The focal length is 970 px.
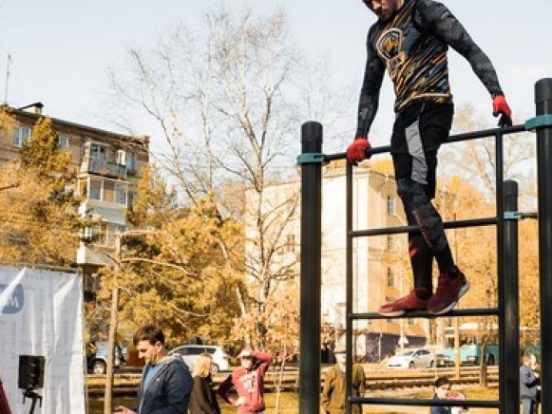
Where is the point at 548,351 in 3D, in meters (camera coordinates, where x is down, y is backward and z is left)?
(0.71, -4.74, -1.33)

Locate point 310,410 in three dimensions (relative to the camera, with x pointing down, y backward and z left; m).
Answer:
(1.13, -5.34, -0.19)

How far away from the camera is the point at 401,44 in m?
5.55

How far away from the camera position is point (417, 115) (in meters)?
5.42

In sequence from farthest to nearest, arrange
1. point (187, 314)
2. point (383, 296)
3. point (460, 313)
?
point (383, 296)
point (187, 314)
point (460, 313)

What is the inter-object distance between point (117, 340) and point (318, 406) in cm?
4474

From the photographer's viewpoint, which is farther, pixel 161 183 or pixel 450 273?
pixel 161 183

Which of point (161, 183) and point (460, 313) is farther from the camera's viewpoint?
point (161, 183)

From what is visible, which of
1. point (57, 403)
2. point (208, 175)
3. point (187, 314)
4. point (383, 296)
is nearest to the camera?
point (57, 403)

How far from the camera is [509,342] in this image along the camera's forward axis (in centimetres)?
544

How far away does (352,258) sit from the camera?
5.84 meters

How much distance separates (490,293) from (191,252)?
12.3m

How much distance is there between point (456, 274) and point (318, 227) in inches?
32.5

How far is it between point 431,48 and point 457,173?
36.9 metres

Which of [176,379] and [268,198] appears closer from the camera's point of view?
[176,379]

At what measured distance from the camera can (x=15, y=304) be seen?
12575 millimetres

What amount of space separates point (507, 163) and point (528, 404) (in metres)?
14.9

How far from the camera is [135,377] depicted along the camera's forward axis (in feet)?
135

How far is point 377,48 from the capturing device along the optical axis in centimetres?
567

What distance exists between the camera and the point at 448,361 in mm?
63710

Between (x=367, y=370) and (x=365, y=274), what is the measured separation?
36.1 feet

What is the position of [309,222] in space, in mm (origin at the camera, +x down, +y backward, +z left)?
(93, -5660, -193)

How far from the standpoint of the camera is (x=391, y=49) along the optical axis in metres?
5.59
